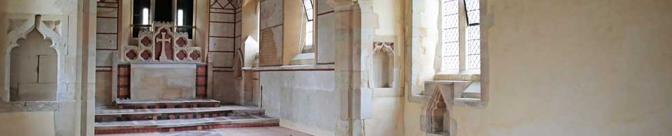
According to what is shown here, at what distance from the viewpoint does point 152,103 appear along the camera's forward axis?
35.4 ft

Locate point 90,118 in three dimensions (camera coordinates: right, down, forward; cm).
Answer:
(-231, 47, 514)

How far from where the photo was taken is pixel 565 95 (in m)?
4.14

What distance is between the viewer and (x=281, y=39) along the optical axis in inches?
388

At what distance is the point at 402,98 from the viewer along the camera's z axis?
6592mm

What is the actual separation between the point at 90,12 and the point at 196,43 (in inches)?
303

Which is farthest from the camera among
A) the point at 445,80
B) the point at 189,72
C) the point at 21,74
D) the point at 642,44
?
the point at 189,72

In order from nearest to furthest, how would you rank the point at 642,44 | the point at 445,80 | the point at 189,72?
the point at 642,44, the point at 445,80, the point at 189,72

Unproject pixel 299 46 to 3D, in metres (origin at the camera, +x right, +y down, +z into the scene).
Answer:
(-0.65, -0.38, 9.87)

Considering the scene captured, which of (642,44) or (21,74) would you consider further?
(21,74)

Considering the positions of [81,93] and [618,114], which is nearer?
[618,114]

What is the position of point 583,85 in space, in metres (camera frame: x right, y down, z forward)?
(1.81, 0.13, 4.00)

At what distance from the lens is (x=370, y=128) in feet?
21.5

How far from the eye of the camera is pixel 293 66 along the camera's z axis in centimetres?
937

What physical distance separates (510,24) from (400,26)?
2019 millimetres

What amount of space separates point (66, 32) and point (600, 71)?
14.4 ft

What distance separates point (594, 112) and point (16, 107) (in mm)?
4681

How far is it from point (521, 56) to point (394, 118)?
7.61ft

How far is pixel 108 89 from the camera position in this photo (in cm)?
1181

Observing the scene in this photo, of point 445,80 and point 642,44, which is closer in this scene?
point 642,44

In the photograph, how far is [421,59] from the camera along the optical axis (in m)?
6.36

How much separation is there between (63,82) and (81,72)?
188mm

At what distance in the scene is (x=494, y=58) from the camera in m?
4.88
